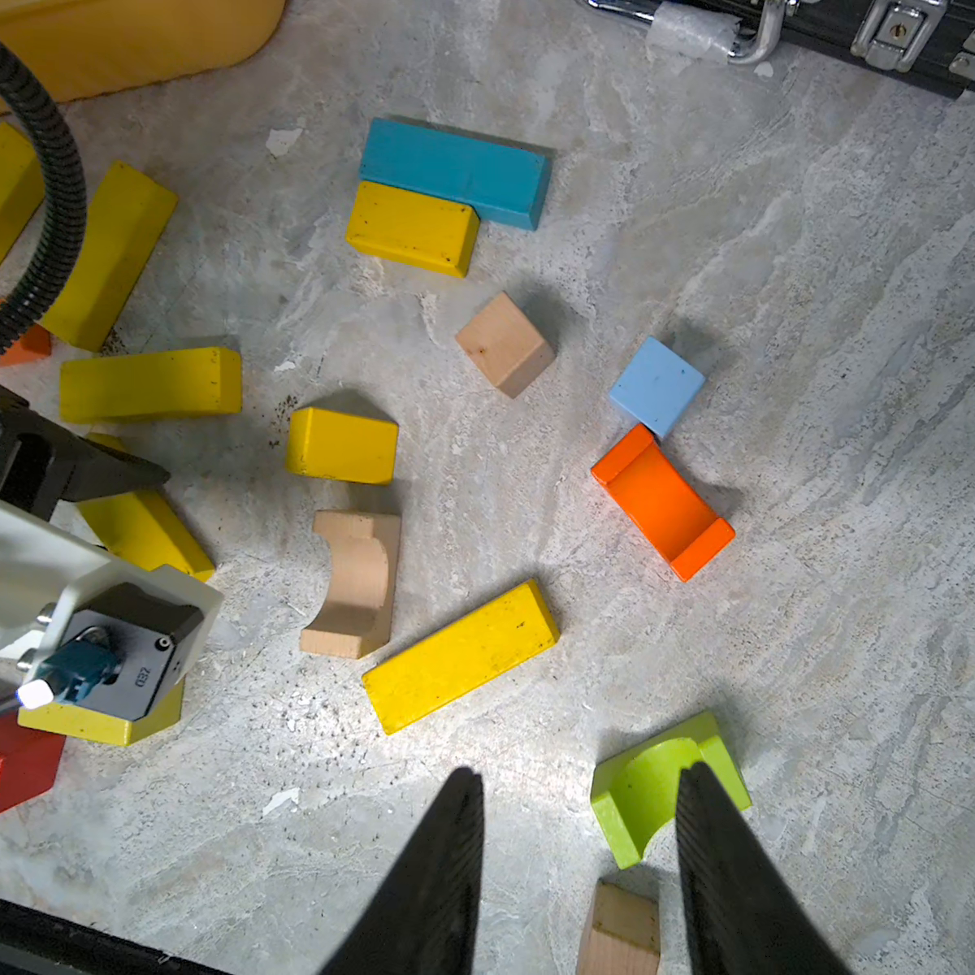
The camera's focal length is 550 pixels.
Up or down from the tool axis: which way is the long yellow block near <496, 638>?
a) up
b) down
b
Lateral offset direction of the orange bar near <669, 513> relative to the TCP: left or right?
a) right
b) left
a
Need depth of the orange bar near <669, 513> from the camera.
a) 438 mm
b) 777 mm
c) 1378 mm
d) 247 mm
d
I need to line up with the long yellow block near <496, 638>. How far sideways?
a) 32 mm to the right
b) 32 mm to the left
b
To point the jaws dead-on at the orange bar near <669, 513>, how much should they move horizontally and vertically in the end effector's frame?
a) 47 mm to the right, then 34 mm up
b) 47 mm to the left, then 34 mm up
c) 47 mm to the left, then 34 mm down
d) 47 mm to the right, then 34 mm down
d
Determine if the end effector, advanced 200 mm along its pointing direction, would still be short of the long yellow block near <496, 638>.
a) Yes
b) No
b
